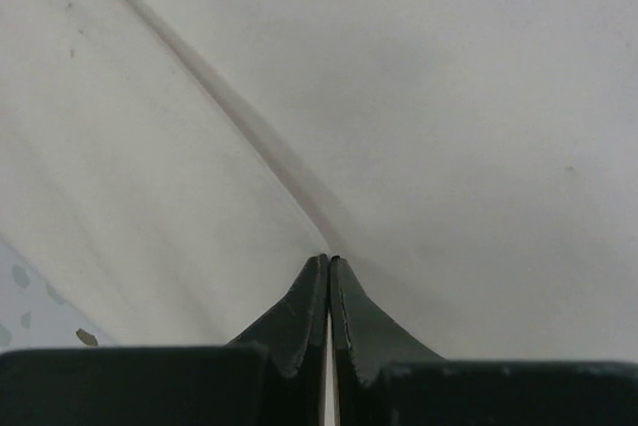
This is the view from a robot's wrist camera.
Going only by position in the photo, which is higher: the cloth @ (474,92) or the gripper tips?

The cloth @ (474,92)

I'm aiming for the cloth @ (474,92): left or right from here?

Right

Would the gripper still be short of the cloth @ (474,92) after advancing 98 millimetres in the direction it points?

No

